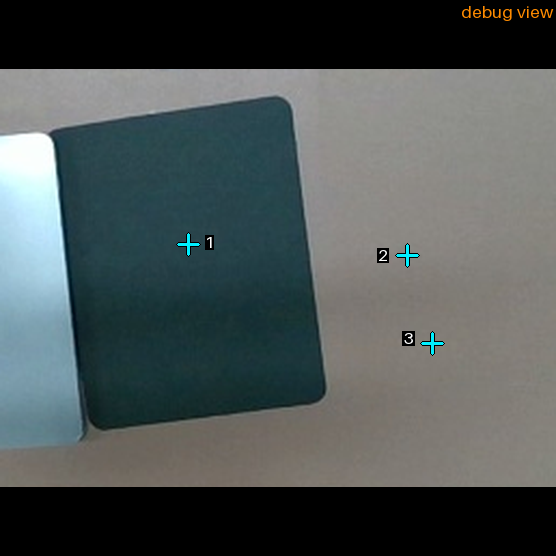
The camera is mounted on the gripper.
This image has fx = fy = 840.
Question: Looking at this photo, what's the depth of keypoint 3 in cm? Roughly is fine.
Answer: Its depth is about 58 centimetres.

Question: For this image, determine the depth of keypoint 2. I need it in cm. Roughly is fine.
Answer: Around 57 centimetres.

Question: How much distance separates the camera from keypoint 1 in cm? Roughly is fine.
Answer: Depth: 55 centimetres.

